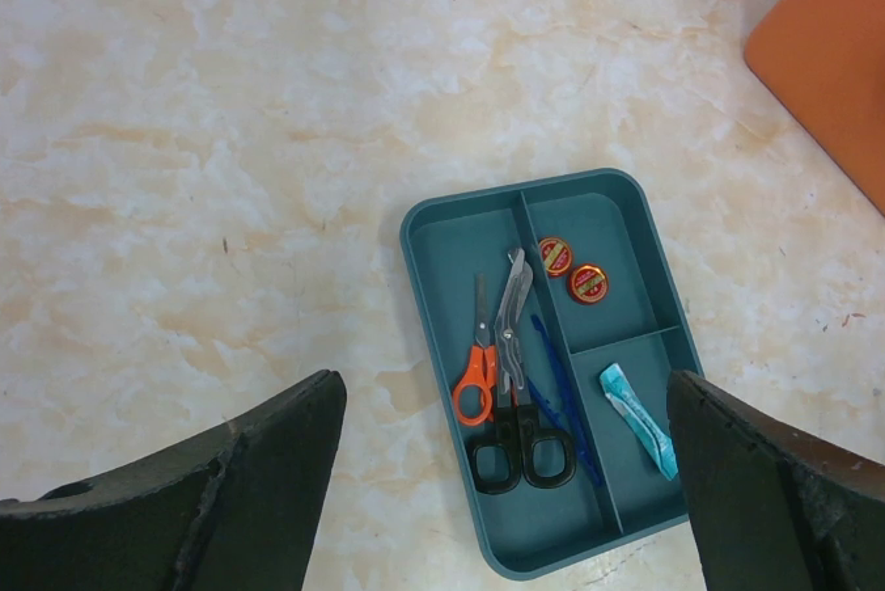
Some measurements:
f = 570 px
If the gripper wants to line up with the teal packet, which way should it move laterally?
Answer:
right
Relative position in the image: is the scissors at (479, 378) right or left of the teal packet?
Answer:
left
If the robot picked up the teal tray at (545, 528) and carried it over to the teal packet, would it move up or down in the image?
Answer:
up
Against the teal tray at (545, 528), is the scissors down or up in the picture?
Answer:
up
